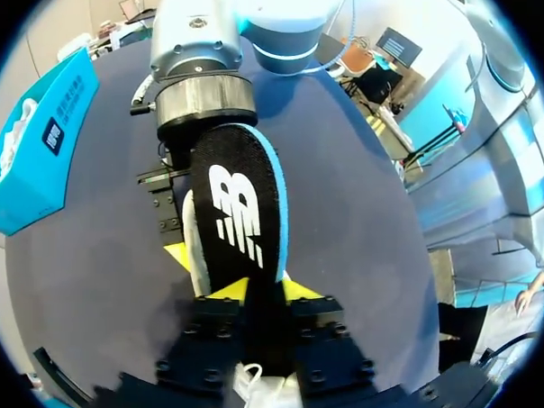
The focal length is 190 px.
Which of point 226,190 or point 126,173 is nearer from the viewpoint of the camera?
point 226,190

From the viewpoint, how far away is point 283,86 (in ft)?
1.187

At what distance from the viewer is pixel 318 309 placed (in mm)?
75

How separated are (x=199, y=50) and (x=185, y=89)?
0.070 meters

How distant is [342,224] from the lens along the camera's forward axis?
27.0 centimetres

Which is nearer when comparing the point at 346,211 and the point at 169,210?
the point at 169,210

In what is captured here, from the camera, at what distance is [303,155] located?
0.982 ft

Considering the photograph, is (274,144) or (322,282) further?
(274,144)

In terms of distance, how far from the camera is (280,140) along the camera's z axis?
0.299 meters

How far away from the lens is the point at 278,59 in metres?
0.215

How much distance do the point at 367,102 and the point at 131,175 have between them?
2413mm

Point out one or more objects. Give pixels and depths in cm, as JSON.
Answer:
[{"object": "insole", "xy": [240, 215], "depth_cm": 10.6}]

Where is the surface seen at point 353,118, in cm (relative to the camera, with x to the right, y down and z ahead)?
(18.8, -19.6, 37.8)

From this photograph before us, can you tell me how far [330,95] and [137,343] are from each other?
0.592 meters

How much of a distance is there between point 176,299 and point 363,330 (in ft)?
0.867

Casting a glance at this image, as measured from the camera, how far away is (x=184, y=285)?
0.192m

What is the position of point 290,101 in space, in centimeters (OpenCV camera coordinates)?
(3.9, -20.8, 34.6)

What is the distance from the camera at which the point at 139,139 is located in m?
0.243
